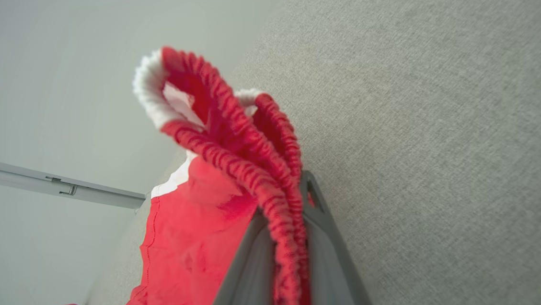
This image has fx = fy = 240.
Prompt: Need depth of the spot at pixel (337,47) from the camera. [centimeters] Leave out the unit.
Response: 19.5

Prompt: The spot at pixel (442,262) is how far from the camera? [centimeters] Leave out the unit.
Response: 10.5

Prompt: In this picture, how far from the camera is the spot at pixel (484,232)? [centimeters] Leave out the unit.
Response: 9.8

